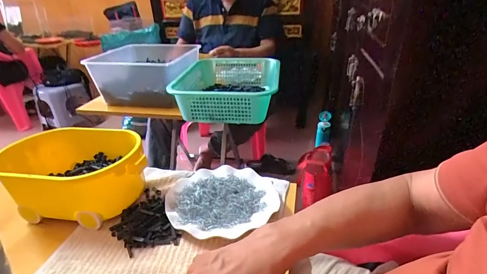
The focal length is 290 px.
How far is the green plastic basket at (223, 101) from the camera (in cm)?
92.9
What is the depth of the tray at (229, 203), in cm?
50.1
